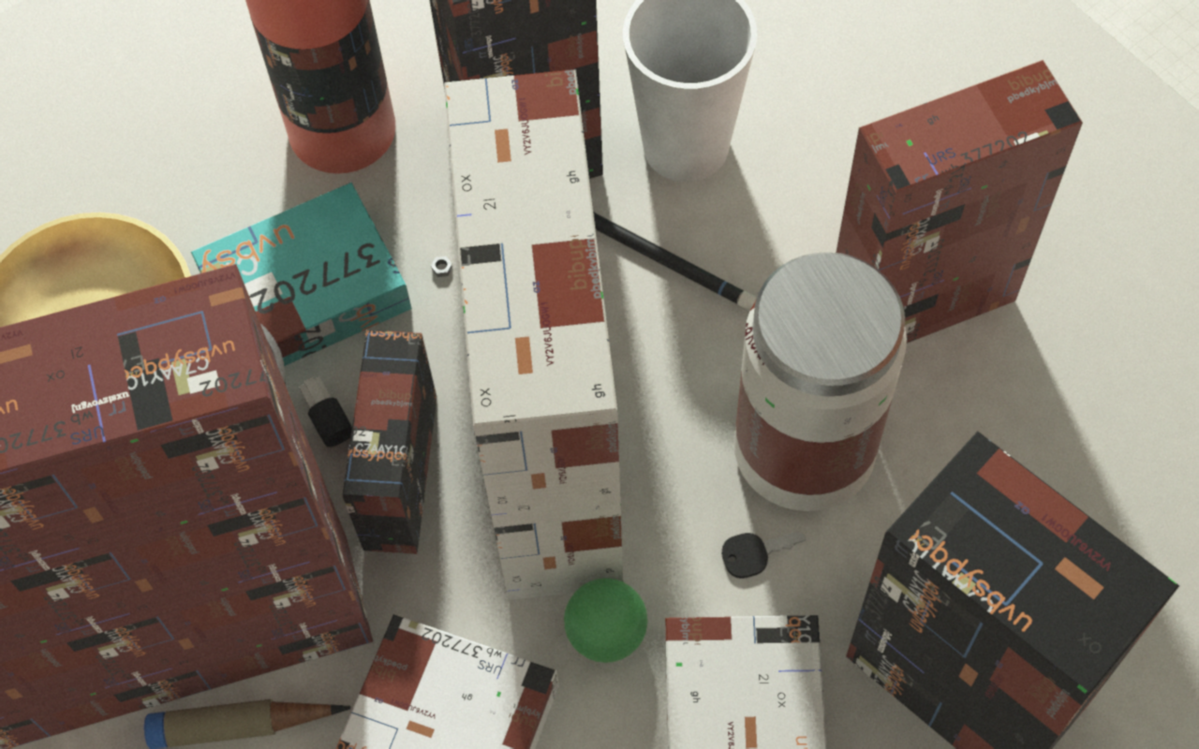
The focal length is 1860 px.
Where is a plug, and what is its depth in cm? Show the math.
Position in the image: (326, 413)
Edge pixels: (307, 379), (341, 442)
Span in the image = sqrt((341 - 307)**2 + (442 - 379)**2) = 72 px
Actual span ~ 3.8 cm
Distance = focal length * actual span / span in the image = 1860 * 3.8 / 72 = 98.2 cm
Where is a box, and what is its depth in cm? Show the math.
Position in the image: (536, 330)
Edge pixels: (466, 342), (606, 328)
Span in the image = sqrt((606 - 466)**2 + (342 - 328)**2) = 141 px
Actual span ~ 5.6 cm
Distance = focal length * actual span / span in the image = 1860 * 5.6 / 141 = 73.9 cm
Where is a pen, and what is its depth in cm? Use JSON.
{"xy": [673, 262], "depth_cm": 98.5}
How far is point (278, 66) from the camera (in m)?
0.941
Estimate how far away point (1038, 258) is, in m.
0.989
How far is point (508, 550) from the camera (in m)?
0.852
